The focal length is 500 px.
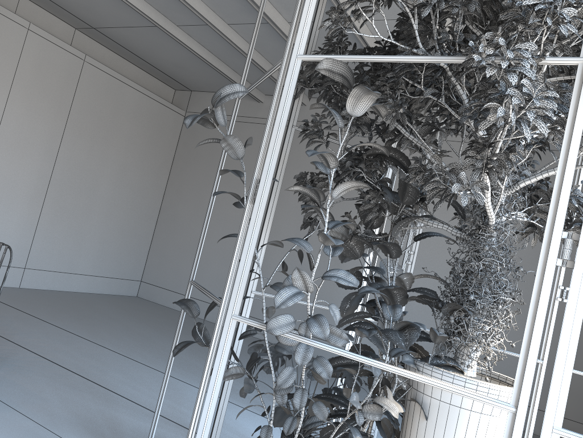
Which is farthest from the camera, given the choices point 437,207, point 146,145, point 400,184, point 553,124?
point 146,145

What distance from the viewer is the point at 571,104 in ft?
5.29

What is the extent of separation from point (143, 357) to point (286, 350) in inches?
145

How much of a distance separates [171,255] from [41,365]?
5450 millimetres

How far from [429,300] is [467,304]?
0.96 feet

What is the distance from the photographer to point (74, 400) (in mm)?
3820

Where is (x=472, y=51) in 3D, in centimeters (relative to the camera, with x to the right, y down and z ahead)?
(61, -56, 170)

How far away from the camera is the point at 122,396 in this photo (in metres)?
4.18

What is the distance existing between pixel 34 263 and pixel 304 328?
7400mm

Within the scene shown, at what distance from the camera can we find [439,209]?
7.60 metres

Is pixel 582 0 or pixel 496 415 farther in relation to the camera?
pixel 496 415

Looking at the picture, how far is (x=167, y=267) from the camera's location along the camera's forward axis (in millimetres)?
9853

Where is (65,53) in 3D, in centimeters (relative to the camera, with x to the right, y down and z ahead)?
(-354, -258, 789)

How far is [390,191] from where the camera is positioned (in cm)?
296

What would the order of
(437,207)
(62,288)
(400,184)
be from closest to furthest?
(437,207) < (400,184) < (62,288)

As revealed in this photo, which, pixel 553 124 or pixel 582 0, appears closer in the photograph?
pixel 582 0

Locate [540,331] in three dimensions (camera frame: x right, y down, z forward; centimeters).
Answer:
(75, 34, 152)

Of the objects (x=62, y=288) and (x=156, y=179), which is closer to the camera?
(x=62, y=288)

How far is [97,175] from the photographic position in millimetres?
8786

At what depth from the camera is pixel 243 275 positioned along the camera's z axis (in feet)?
6.78

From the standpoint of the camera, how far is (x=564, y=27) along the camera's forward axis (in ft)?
5.14

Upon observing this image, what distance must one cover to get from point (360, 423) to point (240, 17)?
18.7 ft

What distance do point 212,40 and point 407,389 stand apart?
253 inches
